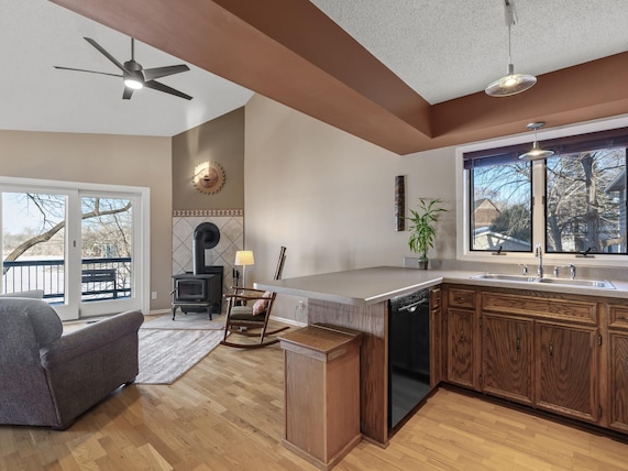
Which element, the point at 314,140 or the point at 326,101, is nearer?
the point at 326,101

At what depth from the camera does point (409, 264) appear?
3.43 metres

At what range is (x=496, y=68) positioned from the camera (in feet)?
7.76

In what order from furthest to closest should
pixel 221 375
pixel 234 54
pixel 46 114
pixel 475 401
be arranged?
1. pixel 46 114
2. pixel 221 375
3. pixel 475 401
4. pixel 234 54

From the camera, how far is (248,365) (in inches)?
125

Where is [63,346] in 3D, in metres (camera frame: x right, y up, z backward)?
(-1.61, -0.71, -2.08)

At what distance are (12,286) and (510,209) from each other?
248 inches

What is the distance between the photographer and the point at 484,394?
2.48 meters

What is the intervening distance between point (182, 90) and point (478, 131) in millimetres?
3843

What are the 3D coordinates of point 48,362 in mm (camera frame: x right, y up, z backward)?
(-1642, -788, -2010)

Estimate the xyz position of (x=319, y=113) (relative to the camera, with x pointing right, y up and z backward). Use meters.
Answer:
(0.04, 0.91, -2.37)

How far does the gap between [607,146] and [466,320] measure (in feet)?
5.88

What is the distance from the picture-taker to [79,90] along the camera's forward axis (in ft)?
12.8

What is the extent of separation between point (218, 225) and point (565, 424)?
5.05 meters

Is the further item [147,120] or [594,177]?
[147,120]

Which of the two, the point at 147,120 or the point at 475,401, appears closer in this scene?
the point at 475,401

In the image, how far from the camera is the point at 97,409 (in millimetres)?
2386

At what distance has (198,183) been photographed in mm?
5564

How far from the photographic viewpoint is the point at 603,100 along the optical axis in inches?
85.4

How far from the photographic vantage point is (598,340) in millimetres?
1976

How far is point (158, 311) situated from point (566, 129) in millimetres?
5924

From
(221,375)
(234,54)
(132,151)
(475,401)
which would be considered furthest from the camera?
(132,151)

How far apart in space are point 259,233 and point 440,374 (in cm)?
354
